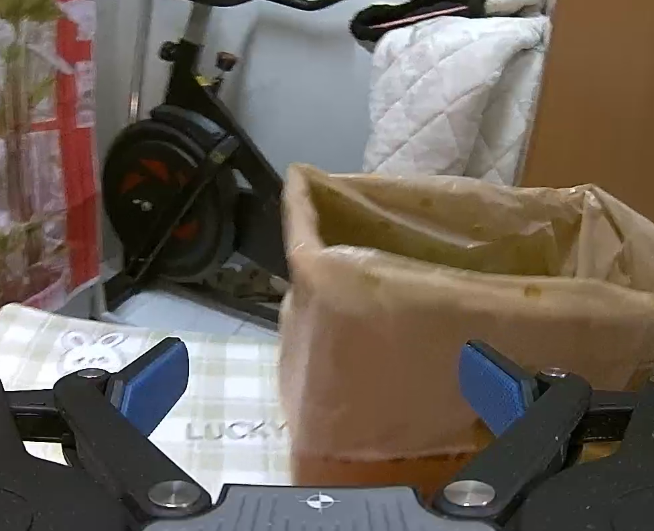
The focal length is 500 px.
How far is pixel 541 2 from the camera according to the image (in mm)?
692

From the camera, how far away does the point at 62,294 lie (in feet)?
3.094

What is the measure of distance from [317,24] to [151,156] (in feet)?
1.736

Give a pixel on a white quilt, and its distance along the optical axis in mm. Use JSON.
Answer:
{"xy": [452, 96], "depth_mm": 702}

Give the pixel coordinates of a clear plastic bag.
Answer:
[493, 311]

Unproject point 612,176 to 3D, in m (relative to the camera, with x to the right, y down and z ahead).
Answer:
(0.391, -0.115, 0.578)

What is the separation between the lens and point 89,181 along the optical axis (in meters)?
0.934

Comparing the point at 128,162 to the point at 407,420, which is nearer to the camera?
the point at 407,420

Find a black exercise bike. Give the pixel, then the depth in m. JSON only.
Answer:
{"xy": [197, 150], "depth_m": 1.068}

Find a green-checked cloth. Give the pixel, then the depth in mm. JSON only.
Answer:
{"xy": [224, 377], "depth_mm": 449}

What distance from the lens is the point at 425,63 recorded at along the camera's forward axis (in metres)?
0.729

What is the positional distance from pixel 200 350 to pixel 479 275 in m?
0.325

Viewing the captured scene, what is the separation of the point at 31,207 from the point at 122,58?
0.598 metres

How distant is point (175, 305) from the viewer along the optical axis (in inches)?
50.78

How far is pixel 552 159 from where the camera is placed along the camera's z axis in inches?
23.61

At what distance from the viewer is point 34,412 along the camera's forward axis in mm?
80

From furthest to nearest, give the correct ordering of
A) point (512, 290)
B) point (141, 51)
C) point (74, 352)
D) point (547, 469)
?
point (141, 51) > point (74, 352) > point (512, 290) > point (547, 469)

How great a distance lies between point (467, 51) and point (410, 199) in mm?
439

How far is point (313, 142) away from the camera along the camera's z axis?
4.079 feet

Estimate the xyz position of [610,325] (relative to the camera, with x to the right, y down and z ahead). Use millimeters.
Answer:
(149, 34, 225)

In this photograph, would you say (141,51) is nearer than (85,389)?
No
